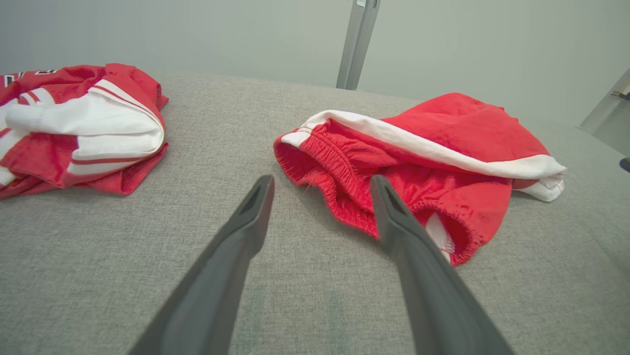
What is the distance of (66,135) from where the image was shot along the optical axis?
16.5 centimetres

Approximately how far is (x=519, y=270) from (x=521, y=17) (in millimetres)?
810

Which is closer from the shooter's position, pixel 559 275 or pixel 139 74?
pixel 559 275

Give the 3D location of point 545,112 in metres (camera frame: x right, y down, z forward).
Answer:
(0.855, -0.211, 0.859)

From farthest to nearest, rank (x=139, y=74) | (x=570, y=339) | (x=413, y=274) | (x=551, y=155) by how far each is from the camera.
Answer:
1. (x=551, y=155)
2. (x=139, y=74)
3. (x=570, y=339)
4. (x=413, y=274)

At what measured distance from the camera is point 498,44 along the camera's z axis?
0.694 metres

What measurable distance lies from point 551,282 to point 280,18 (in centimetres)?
69.5

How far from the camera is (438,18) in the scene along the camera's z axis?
2.103 feet

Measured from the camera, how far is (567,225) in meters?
0.229

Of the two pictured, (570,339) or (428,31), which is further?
(428,31)

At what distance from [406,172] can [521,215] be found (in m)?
0.129

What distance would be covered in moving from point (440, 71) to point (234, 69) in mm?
618

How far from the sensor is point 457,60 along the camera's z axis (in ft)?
2.357

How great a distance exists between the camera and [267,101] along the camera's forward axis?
321 mm

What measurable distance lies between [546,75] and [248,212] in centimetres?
109.7

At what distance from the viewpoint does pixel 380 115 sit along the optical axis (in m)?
0.342

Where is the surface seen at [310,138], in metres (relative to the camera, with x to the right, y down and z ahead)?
(-0.003, -0.023, 0.177)

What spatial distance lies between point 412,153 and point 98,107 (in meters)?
0.263

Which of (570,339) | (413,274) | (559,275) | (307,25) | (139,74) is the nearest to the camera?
(413,274)

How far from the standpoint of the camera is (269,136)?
0.843 feet

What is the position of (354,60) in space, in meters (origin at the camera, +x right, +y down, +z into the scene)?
(0.116, -0.316, 0.698)

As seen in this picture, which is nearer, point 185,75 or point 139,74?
point 139,74

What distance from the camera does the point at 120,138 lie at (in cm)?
17.7
